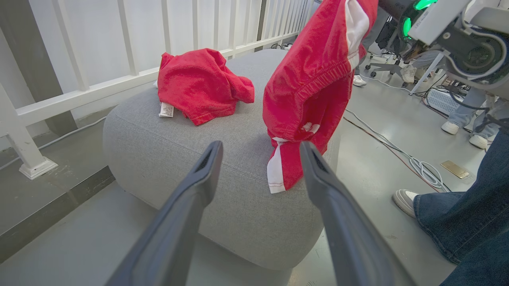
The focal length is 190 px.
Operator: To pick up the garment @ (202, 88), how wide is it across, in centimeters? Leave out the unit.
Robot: 19.9
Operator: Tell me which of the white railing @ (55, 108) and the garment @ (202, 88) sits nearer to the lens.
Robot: garment
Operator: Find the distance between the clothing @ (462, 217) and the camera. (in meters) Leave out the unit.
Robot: 0.531
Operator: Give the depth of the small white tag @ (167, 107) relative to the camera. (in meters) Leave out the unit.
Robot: 0.405
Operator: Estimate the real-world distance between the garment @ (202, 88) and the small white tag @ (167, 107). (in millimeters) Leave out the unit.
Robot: 85
